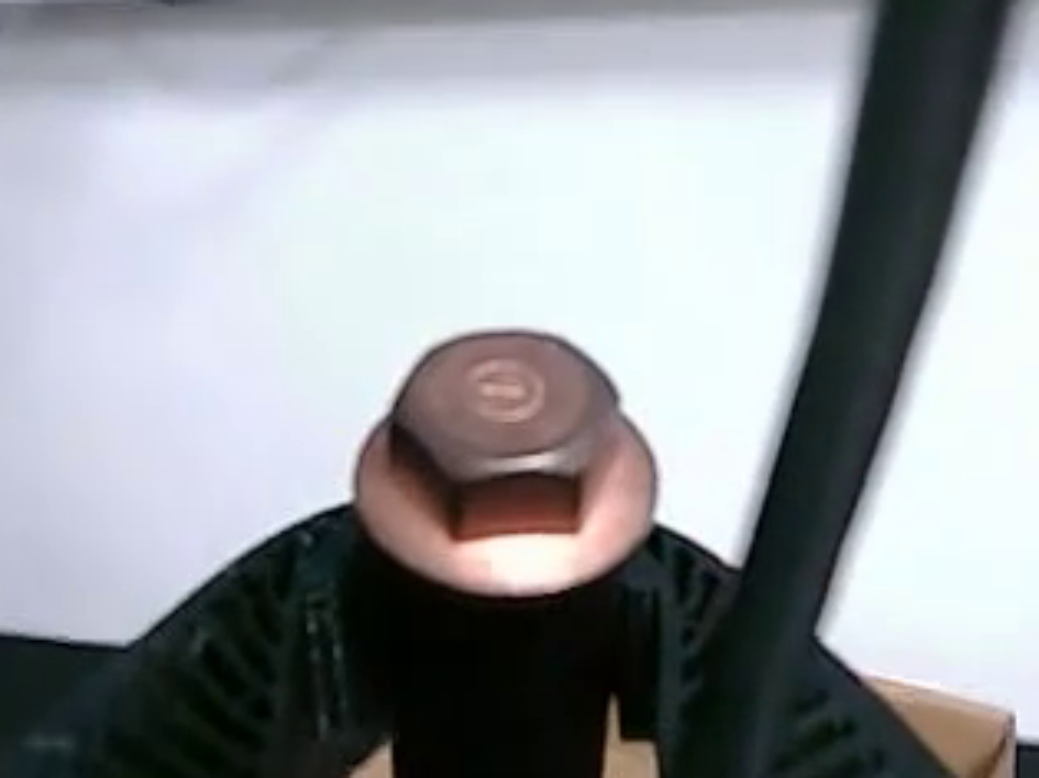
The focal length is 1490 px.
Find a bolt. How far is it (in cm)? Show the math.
Pixel: (503, 420)
Edges: (390, 436), (608, 436)
Span in the image = 608 − 390 = 218 px
Actual span ≈ 1.7 cm
Depth = focal length × actual span / span in the image = 1490 × 1.7 / 218 = 11.6 cm
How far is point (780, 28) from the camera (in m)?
0.43
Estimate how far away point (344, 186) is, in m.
0.49
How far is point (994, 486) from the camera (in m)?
0.46
